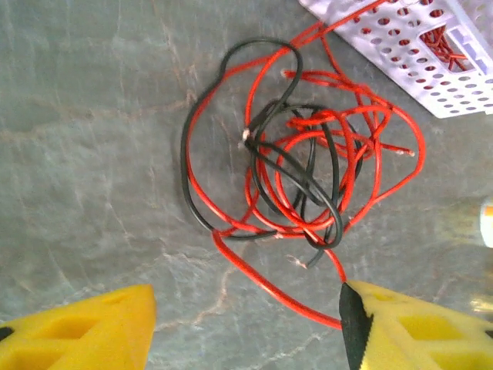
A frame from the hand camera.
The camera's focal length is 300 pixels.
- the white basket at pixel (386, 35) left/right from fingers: Right 108 millimeters.
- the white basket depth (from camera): 234 millimeters.
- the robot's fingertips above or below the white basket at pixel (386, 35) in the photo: Below.
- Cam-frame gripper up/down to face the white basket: Up.
